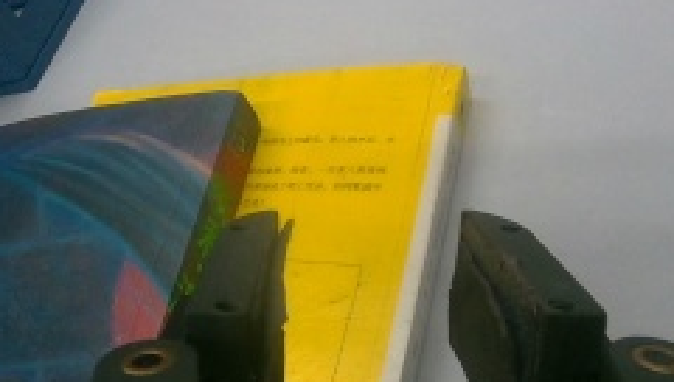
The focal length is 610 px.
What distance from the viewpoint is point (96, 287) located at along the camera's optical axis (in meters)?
0.154

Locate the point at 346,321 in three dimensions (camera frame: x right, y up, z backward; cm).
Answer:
(0.2, -3.1, -14.5)

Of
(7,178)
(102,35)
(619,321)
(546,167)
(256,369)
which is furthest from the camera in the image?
(102,35)

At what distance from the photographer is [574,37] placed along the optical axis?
195 millimetres

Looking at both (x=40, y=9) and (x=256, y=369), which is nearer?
(x=256, y=369)

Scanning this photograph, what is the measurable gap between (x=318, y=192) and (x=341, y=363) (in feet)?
0.166

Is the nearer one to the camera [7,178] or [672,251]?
[672,251]

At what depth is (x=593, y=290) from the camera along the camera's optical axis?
0.476ft

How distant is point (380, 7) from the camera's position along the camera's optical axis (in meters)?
0.238

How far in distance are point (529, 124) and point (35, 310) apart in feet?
0.481

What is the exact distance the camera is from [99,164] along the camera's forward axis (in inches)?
7.20

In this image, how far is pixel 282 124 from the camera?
7.52 inches

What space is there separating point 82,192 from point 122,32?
5.74 inches

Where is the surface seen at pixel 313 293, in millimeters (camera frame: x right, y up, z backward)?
(-6, -26, -152)

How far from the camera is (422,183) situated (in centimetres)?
16.2

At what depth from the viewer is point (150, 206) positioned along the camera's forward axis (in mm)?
165

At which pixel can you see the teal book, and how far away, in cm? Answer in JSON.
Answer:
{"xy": [43, 276], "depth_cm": 16.3}

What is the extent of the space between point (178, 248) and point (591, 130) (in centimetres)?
11.6
